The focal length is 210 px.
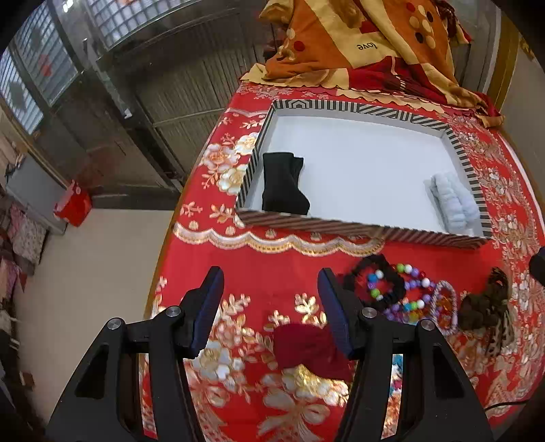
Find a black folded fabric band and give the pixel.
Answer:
(282, 183)

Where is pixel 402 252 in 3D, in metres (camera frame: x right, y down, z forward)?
(0.150, 0.034, 0.204)

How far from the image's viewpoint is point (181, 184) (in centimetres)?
134.1

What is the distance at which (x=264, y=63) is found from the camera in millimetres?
596

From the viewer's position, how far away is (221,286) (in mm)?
112

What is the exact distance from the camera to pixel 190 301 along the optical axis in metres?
0.085

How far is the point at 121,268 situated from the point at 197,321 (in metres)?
1.571

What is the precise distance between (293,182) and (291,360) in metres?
0.182

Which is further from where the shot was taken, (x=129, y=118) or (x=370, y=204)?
(x=129, y=118)

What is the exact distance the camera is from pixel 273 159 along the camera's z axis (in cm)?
25.2

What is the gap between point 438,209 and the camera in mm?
214

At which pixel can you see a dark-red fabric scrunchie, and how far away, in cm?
[306,346], 16.4 cm

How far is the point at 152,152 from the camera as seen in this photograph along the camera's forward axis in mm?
1039

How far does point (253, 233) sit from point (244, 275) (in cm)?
5.1

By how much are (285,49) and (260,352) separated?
0.634m

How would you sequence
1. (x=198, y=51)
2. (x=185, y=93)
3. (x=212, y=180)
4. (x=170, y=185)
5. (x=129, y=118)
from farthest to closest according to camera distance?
(x=170, y=185) > (x=129, y=118) > (x=185, y=93) > (x=198, y=51) > (x=212, y=180)

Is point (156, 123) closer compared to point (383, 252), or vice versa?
point (383, 252)

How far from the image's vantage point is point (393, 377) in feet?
0.464

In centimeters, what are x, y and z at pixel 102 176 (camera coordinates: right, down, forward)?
(-137.0, -37.7, 128.5)
